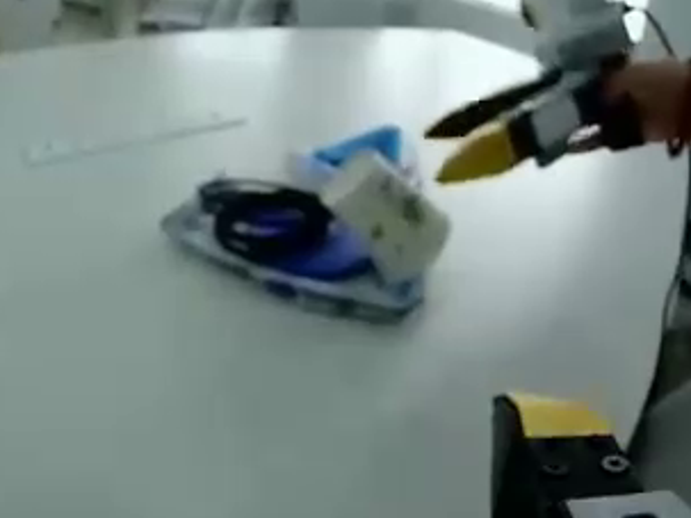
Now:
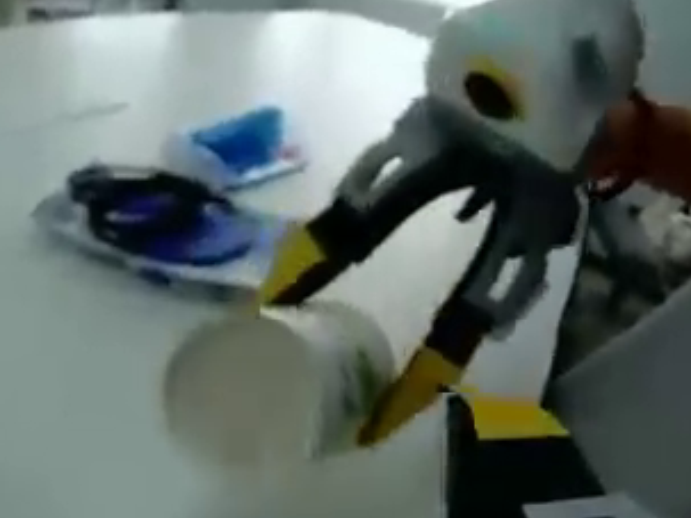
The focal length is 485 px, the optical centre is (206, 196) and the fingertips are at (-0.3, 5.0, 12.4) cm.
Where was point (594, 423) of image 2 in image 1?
[677, 457]
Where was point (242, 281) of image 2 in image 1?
[367, 297]
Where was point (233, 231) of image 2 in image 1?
[358, 247]
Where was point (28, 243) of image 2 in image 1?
[157, 251]
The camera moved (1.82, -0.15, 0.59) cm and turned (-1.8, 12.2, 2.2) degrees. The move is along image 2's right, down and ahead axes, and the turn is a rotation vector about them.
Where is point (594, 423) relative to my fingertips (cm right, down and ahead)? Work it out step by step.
Match in image 1: (677, 457)
Lens distortion: too large to triangulate
Estimated depth ≈ 19.3 cm
Right of the camera ≈ 22.9 cm
Down from the camera ≈ 13.4 cm
From the fingertips = (right, down, depth) - fingertips = (22.9, 13.4, 19.3) - (-0.3, 5.0, 12.4) = (23.2, 8.4, 6.9) cm
Is that point where the fingertips would close? no
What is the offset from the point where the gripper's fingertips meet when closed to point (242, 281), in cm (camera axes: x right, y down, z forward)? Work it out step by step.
Match in image 1: (367, 297)
Lens distortion: too large to triangulate
Estimated depth ≈ 33.2 cm
Right of the camera = (x - centre x) * depth / focal length = (242 - 206) * 33.2 / 485 = 2.5 cm
Down from the camera = (y - centre y) * depth / focal length = (281 - 196) * 33.2 / 485 = 5.8 cm
From the fingertips = (right, down, depth) - fingertips = (2.5, 5.8, 33.2) - (-0.3, 5.0, 12.4) = (2.8, 0.8, 20.8) cm
Is that point where the fingertips would close? no
